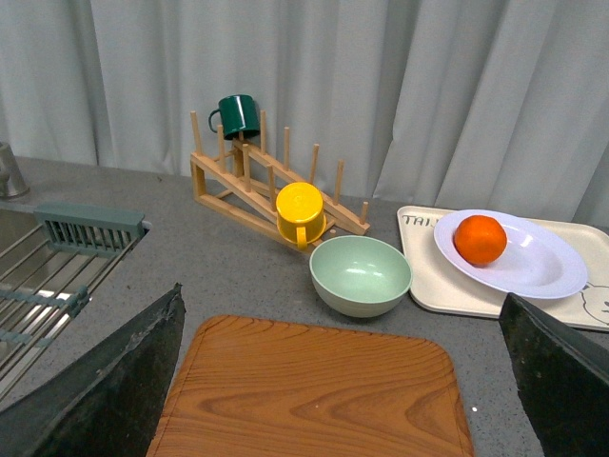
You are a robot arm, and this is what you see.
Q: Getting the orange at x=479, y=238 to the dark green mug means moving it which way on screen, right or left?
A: left
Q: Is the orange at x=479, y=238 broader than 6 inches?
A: no
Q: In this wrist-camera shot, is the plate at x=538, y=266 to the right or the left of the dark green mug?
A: right
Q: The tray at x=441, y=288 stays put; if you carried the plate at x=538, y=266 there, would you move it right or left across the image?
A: left
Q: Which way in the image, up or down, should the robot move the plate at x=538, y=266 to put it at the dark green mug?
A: up
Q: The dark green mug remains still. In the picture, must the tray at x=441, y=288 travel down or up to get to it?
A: up
